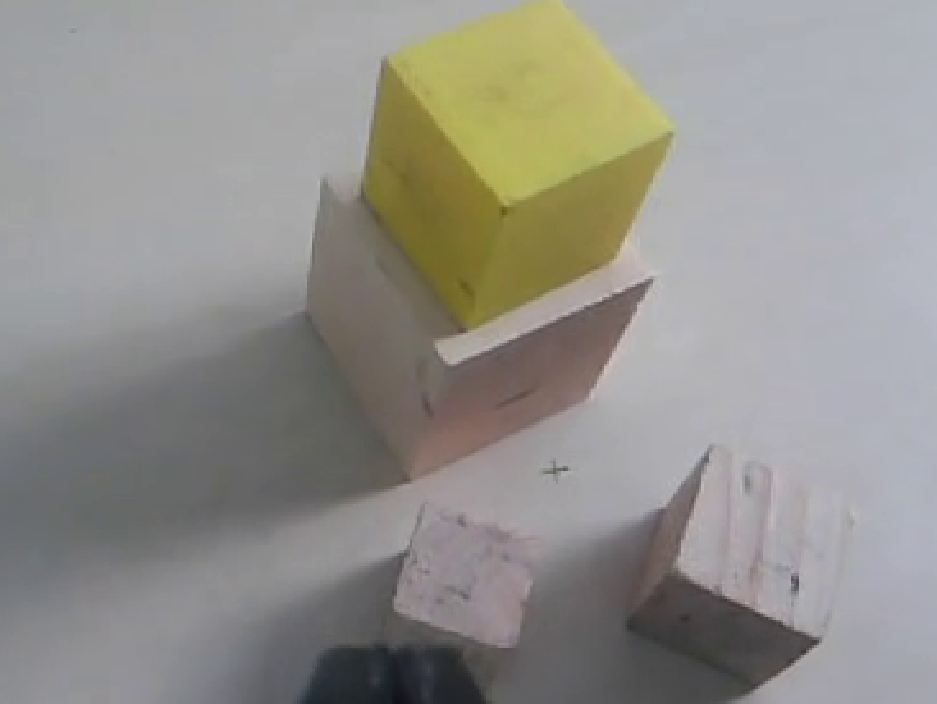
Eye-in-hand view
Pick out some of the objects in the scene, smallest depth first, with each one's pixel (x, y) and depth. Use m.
1. small wooden block: [464, 582]; 0.382 m
2. small wooden block: [743, 569]; 0.386 m
3. beige wooden block: [439, 392]; 0.387 m

